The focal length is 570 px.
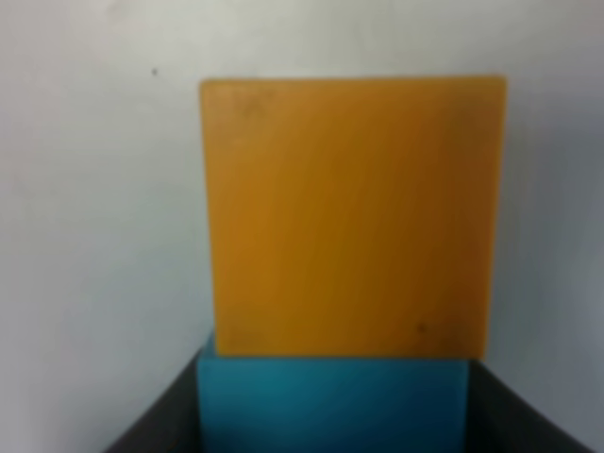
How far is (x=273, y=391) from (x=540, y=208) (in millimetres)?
61

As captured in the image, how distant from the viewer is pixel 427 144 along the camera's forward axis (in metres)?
0.079

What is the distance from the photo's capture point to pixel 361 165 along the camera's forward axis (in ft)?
0.262

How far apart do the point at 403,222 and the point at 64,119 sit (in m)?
0.063

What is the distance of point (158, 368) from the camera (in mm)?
116

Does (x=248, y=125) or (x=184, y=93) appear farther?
(x=184, y=93)

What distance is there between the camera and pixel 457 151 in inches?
3.11

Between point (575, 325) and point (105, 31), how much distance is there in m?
0.105

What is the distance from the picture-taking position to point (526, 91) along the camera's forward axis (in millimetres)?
104

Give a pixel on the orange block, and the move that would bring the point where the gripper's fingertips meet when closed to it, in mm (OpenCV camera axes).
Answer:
(349,217), offset (3, -32, -37)

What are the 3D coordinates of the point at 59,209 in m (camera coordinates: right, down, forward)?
(-0.045, -0.004, 0.107)

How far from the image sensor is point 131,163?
4.13 inches

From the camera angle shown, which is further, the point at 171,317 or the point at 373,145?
the point at 171,317

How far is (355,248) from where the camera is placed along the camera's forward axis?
8.4 cm

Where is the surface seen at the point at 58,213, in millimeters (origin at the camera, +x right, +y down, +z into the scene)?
(-45, -3, 107)

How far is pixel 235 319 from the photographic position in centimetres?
8.8
